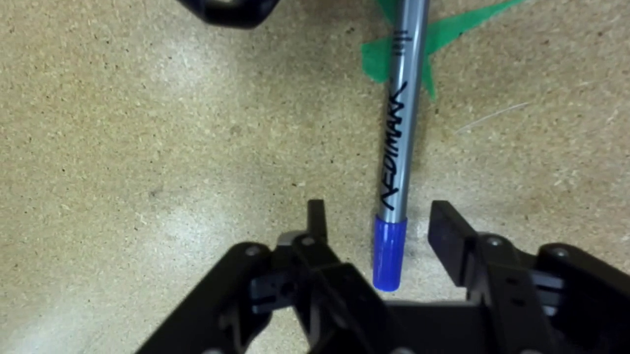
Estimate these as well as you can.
the surface at x=70, y=78 / the surface at x=419, y=131 distance (inches) ... 8.7
the surface at x=182, y=248 distance from lens (inches) ... 10.3
camera-to-surface at x=236, y=45 distance (inches) ... 8.0
the surface at x=163, y=198–the surface at x=166, y=279 distance (inches) ... 2.7
range to the surface at x=163, y=198 (inches) ... 9.8
more distant of the surface at x=419, y=131 / the surface at x=70, y=78 ... surface at x=70, y=78
